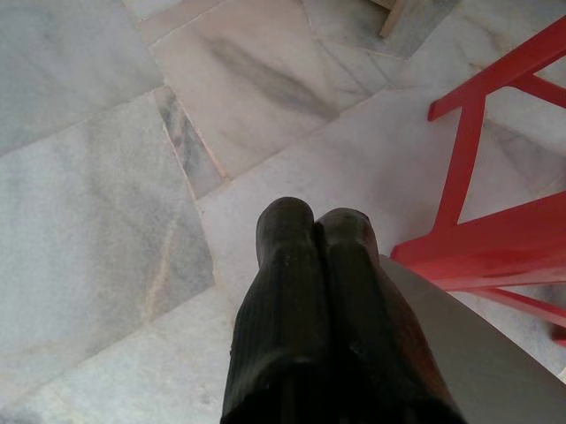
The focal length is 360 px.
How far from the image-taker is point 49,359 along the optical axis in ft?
1.605

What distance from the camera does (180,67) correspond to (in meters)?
0.594

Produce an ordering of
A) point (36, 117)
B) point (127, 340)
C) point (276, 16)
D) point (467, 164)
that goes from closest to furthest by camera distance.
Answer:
point (467, 164), point (127, 340), point (36, 117), point (276, 16)

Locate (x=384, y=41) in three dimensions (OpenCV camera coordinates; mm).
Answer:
(187, -304, 638)

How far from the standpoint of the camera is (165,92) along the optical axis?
58.3cm

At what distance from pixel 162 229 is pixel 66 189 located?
15.4cm

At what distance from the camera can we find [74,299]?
1.664 feet

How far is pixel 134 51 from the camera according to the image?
1.942ft

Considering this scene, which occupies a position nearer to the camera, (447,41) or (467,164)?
(467,164)

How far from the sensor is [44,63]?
576 millimetres

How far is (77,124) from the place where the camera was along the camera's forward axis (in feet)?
1.839

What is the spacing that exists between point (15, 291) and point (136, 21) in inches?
18.03

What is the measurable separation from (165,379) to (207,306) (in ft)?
0.363

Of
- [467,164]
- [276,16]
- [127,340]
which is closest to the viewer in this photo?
[467,164]

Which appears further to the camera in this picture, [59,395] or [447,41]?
[447,41]

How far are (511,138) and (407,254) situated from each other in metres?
0.314

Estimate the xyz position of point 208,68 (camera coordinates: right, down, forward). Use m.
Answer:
(-0.118, -0.237, 0.597)

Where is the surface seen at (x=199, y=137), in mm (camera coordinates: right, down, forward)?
(-127, -117, 572)

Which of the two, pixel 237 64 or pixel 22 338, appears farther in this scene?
pixel 237 64

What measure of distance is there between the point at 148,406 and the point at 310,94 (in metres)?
0.527

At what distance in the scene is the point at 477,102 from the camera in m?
0.493

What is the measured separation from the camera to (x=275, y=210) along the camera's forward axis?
9.3 centimetres

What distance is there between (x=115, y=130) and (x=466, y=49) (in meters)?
0.628
